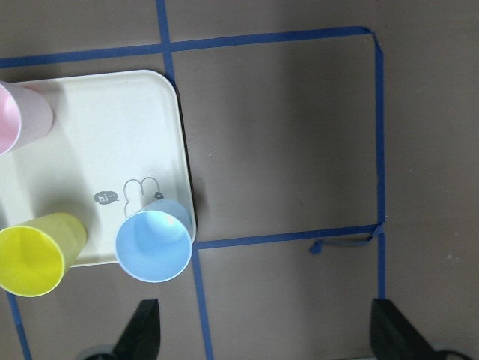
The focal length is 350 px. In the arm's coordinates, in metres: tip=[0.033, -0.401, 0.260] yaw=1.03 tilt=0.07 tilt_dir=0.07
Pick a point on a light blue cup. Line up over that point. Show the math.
Light blue cup: pixel (153, 239)
Spot straight below the gripper: (244, 191)
Error right in the image ≈ -0.111 m
Error up in the image ≈ -0.053 m
Image right, in the arm's axes = (cos(yaw), sin(yaw)) = (cos(1.03), sin(1.03)) = (0.515, 0.857)
Image up, in the arm's axes = (-sin(yaw), cos(yaw)) = (-0.857, 0.515)
Move = error right × image right + error up × image up = -0.111 × (0.515, 0.857) + (-0.053) × (-0.857, 0.515) = (-0.012, -0.122) m
Target = tip + move = (0.033, -0.401) + (-0.012, -0.122) = (0.021, -0.523) m
Length of the move = √((-0.012)² + (-0.122)²) = 0.123 m
Lined up to begin with (within 0.02 m)? 0.123 ≥ 0.02, so no
